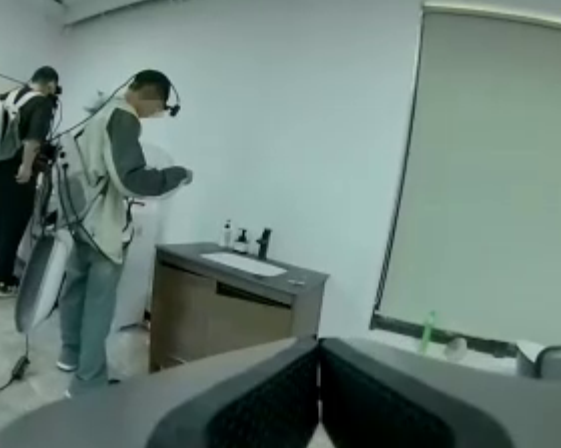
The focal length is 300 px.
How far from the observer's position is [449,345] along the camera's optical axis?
1519 millimetres

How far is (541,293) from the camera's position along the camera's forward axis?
1.34 meters

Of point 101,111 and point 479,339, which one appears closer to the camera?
point 101,111

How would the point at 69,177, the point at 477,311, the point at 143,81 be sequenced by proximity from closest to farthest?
1. the point at 69,177
2. the point at 143,81
3. the point at 477,311

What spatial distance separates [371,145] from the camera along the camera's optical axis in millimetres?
1603

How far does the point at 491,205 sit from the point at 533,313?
686 mm

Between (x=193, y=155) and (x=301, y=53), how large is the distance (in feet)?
3.43

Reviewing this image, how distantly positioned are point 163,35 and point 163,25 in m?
0.13

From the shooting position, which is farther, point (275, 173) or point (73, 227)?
point (275, 173)

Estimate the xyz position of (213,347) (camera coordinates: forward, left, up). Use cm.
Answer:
(137.6, 31.6, -57.5)

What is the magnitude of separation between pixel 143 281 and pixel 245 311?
4.115 feet

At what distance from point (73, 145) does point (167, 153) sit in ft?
3.63

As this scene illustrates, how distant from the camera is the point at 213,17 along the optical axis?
2130mm

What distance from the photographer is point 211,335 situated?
4.517ft

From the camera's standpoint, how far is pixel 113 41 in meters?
2.69

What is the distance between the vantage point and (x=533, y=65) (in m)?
1.30

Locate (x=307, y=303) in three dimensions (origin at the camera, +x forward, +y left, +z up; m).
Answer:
(1.409, -0.123, -0.375)

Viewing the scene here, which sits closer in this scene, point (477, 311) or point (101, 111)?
point (101, 111)

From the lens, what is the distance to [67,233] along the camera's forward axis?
3.834ft

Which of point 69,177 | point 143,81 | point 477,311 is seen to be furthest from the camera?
point 477,311

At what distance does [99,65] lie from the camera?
275.4 cm

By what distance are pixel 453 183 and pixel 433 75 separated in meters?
0.70

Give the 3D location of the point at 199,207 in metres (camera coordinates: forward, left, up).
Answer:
(2.084, 0.566, 0.113)
